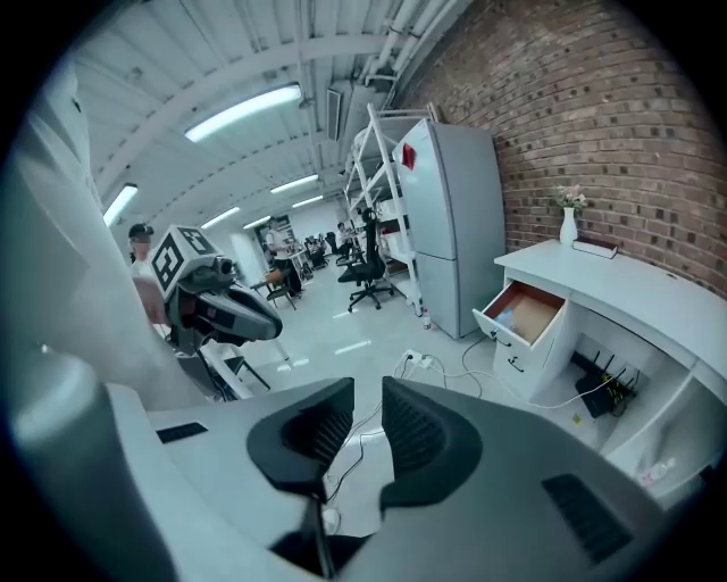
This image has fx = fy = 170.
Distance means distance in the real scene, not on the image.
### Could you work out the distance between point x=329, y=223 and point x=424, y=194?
14.6 ft

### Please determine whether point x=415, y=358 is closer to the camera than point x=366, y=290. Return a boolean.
true

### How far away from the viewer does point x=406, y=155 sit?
3.4 ft

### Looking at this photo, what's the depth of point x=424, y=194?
3.6 ft

